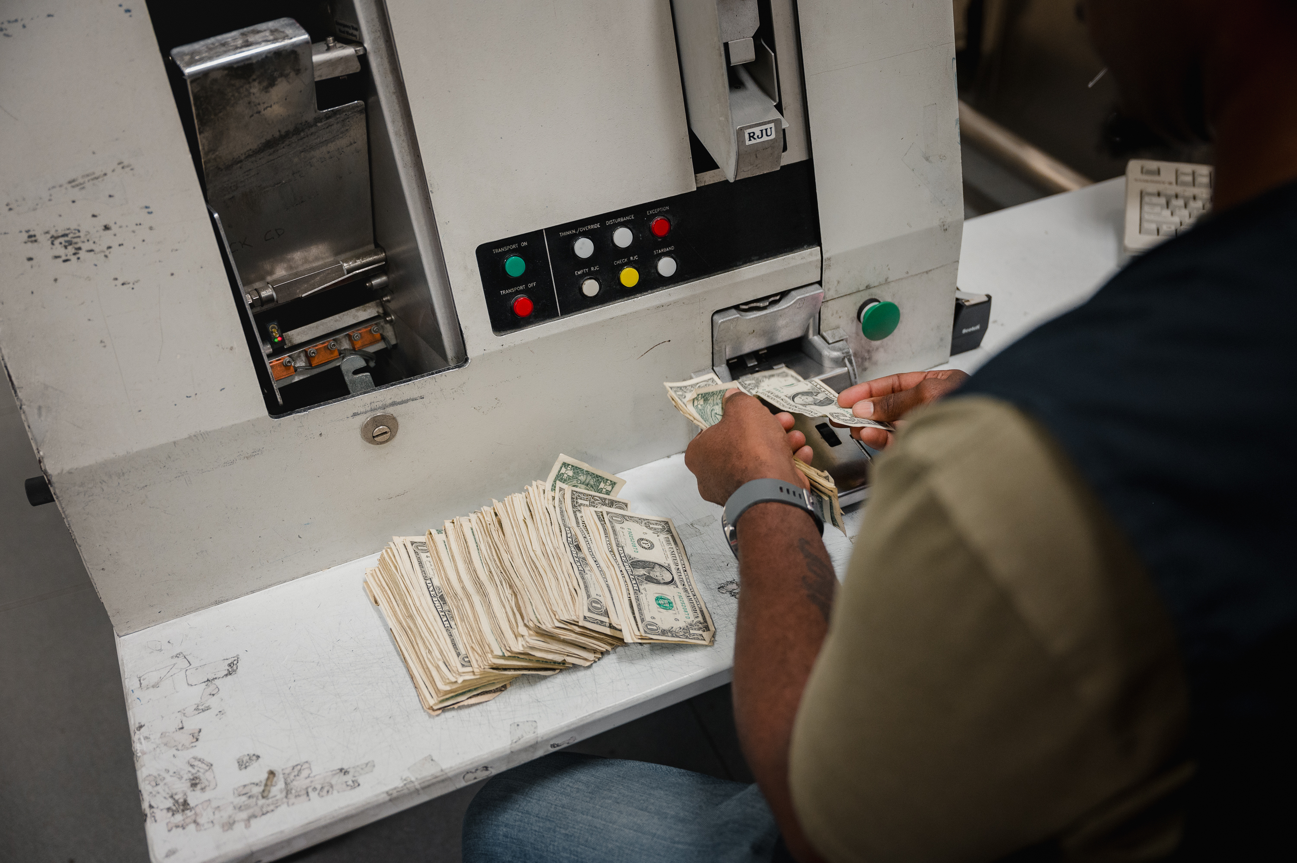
How far should the jaws open to grab the smartwatch? (Unit: centimetres) Just the number.
=> 7.1
The white computer keyboard and the smartwatch: which of them is farther from the lens?
=> white computer keyboard
